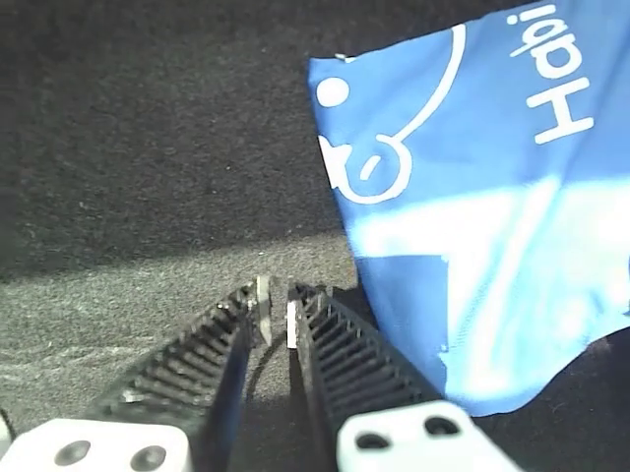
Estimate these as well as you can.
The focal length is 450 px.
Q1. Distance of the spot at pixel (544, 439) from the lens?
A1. About 9 inches

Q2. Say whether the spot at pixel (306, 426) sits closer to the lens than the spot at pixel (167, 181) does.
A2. No

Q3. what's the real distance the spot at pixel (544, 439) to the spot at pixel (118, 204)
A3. About 9 inches

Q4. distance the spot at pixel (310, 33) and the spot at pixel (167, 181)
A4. About 3 inches

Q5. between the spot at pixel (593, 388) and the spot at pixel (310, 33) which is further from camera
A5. The spot at pixel (593, 388)

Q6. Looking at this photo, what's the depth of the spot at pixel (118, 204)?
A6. About 7 inches

